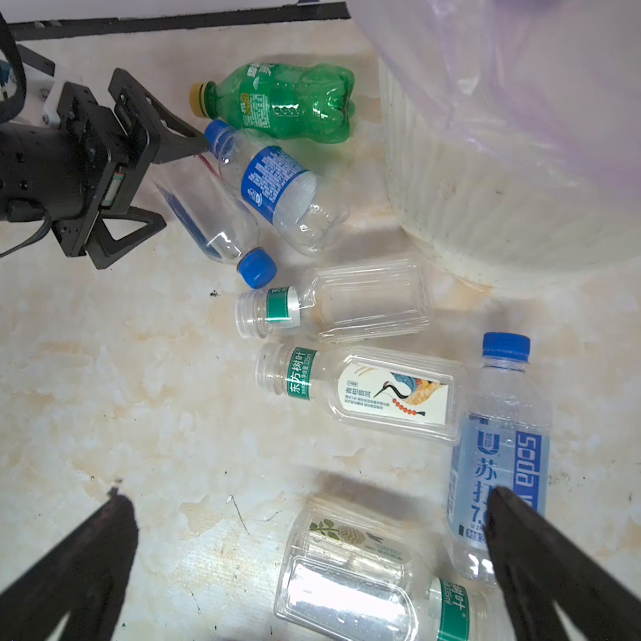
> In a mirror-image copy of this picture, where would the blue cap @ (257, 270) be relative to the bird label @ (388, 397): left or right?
right
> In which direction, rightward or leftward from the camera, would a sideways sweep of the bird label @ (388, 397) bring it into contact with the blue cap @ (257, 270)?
leftward
